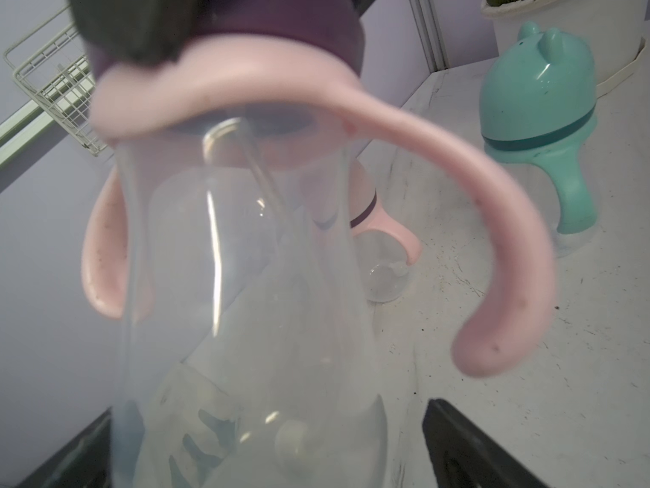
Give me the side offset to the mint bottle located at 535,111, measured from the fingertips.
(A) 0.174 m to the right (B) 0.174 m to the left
(A) 0.174 m to the right
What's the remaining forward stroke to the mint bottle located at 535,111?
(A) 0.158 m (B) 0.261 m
(A) 0.158 m
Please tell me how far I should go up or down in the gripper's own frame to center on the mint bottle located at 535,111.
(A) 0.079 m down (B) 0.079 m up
(B) 0.079 m up
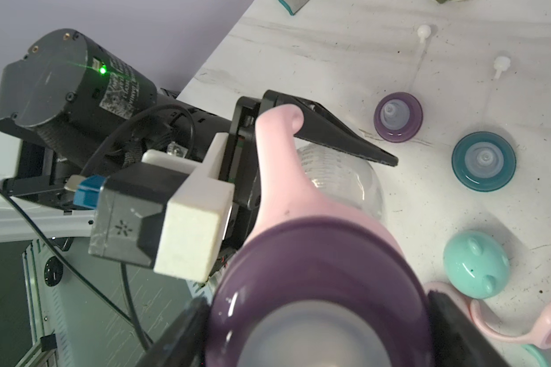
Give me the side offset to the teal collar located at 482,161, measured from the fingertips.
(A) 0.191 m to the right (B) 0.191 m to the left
(A) 0.191 m to the right
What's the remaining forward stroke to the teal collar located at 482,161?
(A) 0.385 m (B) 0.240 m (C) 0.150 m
(B) 0.240 m
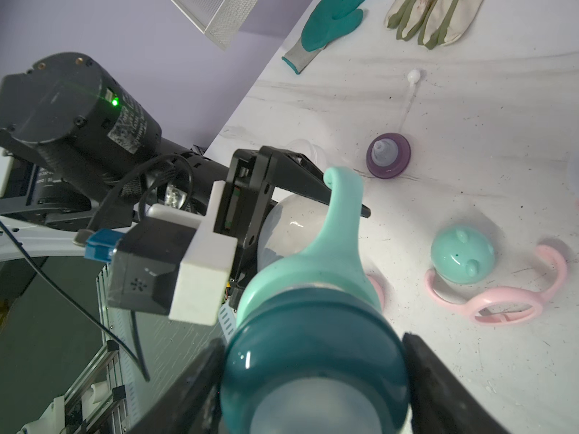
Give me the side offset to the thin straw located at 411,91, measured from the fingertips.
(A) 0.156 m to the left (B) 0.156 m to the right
(B) 0.156 m to the right
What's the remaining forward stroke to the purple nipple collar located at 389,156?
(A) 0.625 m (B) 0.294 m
(B) 0.294 m
